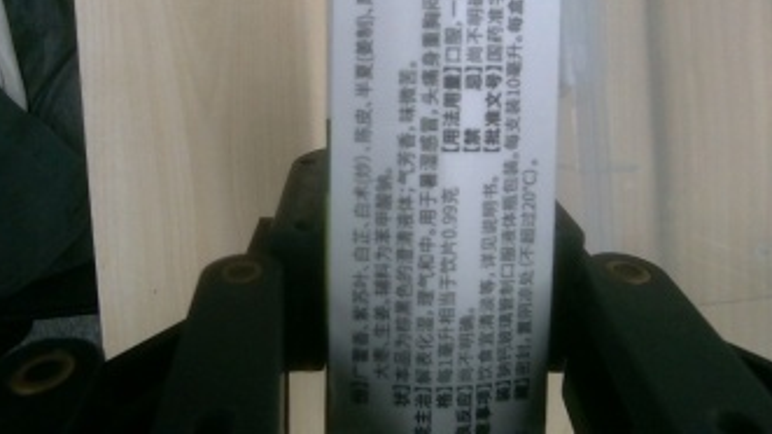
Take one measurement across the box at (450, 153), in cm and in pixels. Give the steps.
Real span ~ 3.1 cm
Edges: (330, 152), (557, 155)
Apparent span = sqrt((557 - 330)**2 + (155 - 152)**2) = 227 px
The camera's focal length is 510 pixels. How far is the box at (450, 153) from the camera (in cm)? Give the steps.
Depth = focal length * real span / apparent span = 510 * 3.1 / 227 = 7.0 cm
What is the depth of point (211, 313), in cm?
6.6
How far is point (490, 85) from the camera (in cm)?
6.6
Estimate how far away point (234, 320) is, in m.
0.065
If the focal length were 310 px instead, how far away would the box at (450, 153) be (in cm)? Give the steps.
Depth = focal length * real span / apparent span = 310 * 3.1 / 227 = 4.2 cm
